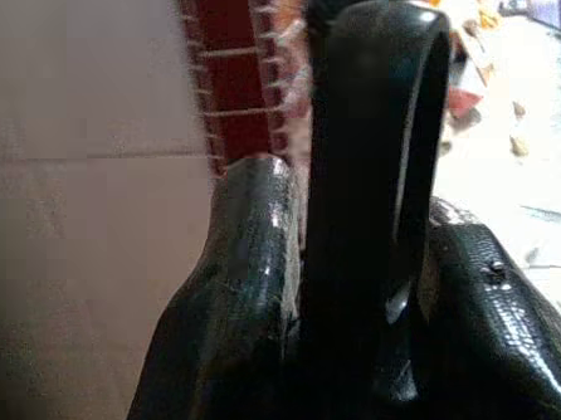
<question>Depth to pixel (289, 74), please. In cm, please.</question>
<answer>42.5 cm</answer>
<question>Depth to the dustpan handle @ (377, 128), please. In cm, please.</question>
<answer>5.9 cm</answer>
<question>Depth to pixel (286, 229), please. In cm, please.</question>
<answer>7.5 cm</answer>
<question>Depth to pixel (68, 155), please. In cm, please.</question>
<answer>48.0 cm</answer>
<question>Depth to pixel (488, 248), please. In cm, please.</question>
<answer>7.0 cm</answer>
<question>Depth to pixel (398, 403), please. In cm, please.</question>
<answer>6.6 cm</answer>
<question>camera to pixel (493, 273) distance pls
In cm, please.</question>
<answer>6.6 cm</answer>
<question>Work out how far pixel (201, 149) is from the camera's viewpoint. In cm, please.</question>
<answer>44.4 cm</answer>
